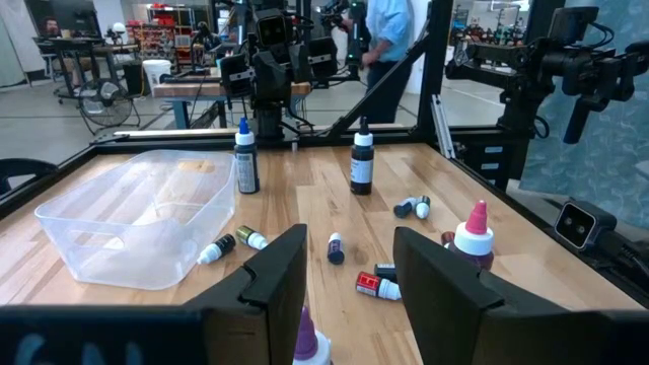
How far is the surface at (178, 281) located from the purple-capped bottle at (306, 346), in meters? A rough figure will do.
0.2 m
Distance from the surface at (610, 198) to the surface at (237, 331), in meters? A rough figure will do.
3.0 m
how far away is the purple-capped bottle at (306, 346) from the camera in this shot
Give it in meters. A rough figure will do.
0.2 m
Who is nearer to the camera, the surface at (98, 163) or the surface at (237, 331)?
the surface at (237, 331)
